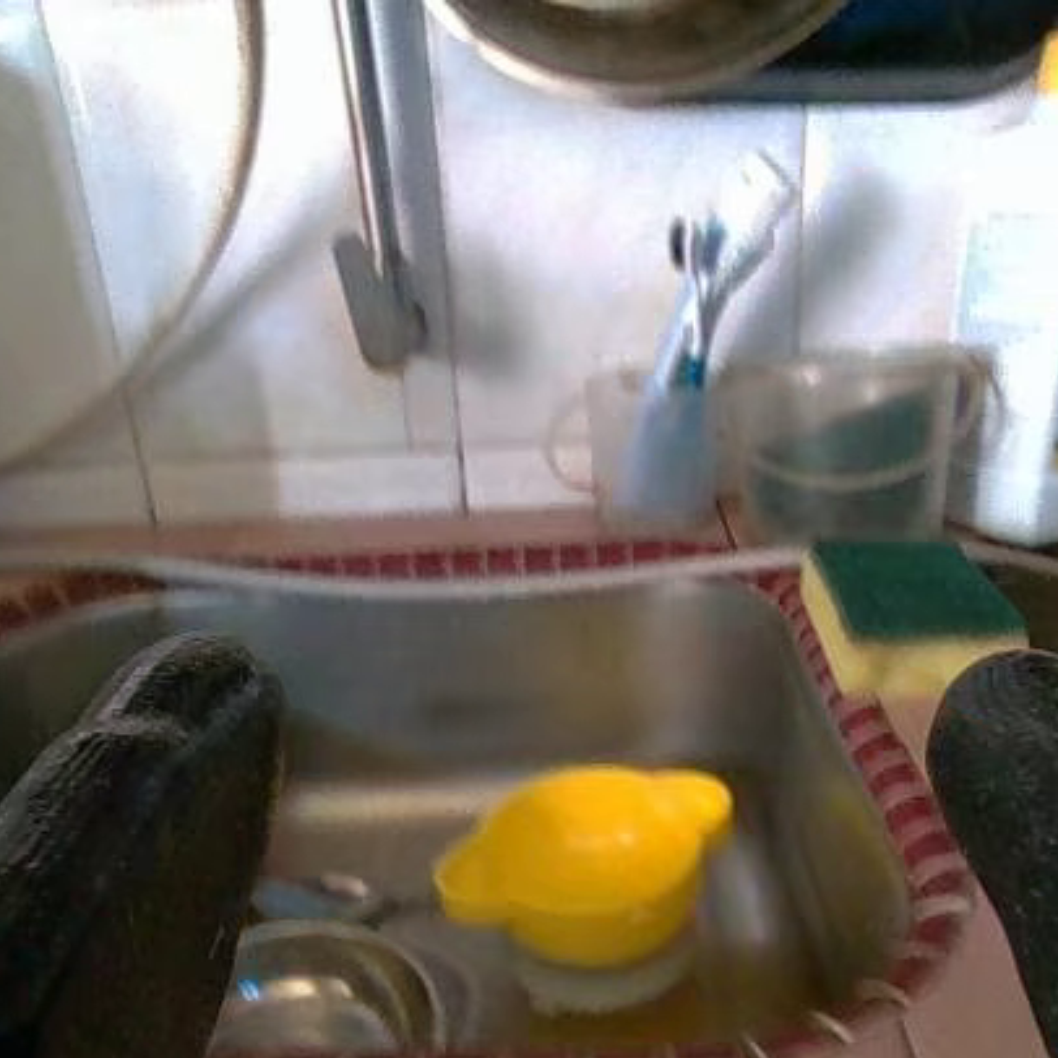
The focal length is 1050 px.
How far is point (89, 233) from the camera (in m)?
0.56
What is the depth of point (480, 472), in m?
0.61
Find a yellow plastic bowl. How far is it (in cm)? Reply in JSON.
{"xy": [585, 861], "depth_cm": 50.1}
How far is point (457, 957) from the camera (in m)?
0.52
